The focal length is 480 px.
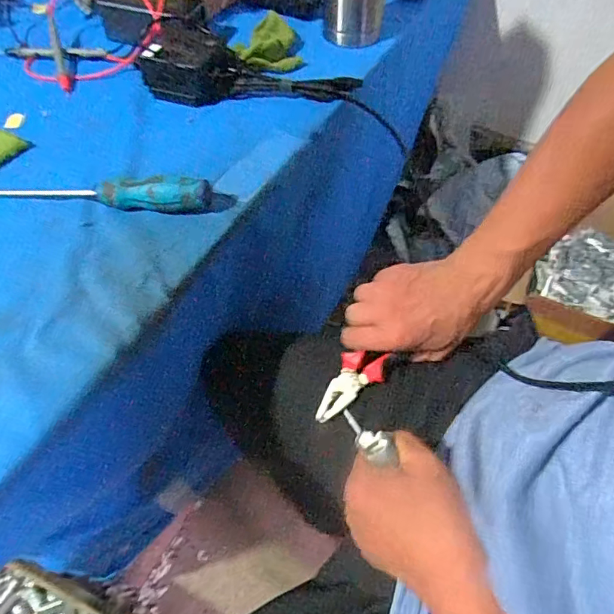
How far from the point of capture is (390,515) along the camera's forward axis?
0.297 metres

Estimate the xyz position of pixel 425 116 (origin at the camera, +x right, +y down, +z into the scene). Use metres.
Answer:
(0.237, -0.378, 0.954)

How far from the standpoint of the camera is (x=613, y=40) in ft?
2.861

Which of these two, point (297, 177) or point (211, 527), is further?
point (211, 527)

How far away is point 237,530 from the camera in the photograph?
2.826 feet

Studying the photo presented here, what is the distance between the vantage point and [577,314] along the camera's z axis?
845mm

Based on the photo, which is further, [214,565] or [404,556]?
[214,565]

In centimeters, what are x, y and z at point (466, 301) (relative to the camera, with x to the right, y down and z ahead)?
(13.7, -0.5, 40.7)

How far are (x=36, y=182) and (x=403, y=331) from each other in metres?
0.381

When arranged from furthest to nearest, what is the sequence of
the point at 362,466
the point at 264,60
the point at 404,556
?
1. the point at 264,60
2. the point at 362,466
3. the point at 404,556

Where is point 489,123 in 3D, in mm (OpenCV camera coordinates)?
(382, -383, 1000)

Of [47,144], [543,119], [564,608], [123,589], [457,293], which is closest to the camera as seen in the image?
[564,608]

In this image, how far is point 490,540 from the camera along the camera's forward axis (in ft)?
0.864

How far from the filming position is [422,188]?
1040 mm

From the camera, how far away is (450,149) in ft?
3.336

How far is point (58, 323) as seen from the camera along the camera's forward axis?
1.248ft

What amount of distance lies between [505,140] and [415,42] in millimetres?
363

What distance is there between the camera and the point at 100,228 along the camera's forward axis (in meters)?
0.441

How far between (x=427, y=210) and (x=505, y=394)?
2.479 ft

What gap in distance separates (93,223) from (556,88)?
0.923m

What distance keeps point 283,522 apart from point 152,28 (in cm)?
78.0

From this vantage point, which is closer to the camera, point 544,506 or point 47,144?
point 544,506

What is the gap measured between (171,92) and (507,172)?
2.465 ft
